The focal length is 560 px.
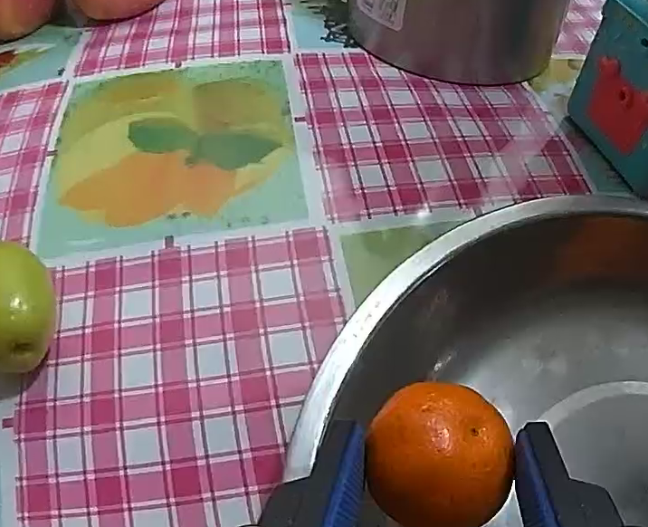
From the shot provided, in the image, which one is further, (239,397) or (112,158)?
(112,158)

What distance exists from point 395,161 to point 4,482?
19.7 cm

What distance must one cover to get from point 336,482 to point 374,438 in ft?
0.083

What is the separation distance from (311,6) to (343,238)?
18.6cm

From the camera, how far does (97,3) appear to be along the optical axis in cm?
29.1

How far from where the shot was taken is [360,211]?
0.719ft

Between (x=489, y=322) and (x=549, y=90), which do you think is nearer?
(x=489, y=322)

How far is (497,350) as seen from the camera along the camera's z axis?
18.0 cm

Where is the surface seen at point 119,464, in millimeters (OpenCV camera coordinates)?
(-67, 61, 159)

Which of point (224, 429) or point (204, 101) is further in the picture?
point (204, 101)

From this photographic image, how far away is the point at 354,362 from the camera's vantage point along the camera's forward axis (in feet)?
0.479

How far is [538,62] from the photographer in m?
0.277

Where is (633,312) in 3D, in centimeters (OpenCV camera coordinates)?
(11.7, 1.8, 18.7)

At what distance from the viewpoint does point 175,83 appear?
266mm

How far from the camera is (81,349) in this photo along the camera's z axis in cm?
18.3

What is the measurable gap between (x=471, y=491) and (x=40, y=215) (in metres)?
0.199

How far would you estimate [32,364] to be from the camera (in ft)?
0.546

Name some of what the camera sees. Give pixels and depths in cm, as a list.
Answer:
- checked tablecloth (196, 321): 19.0 cm
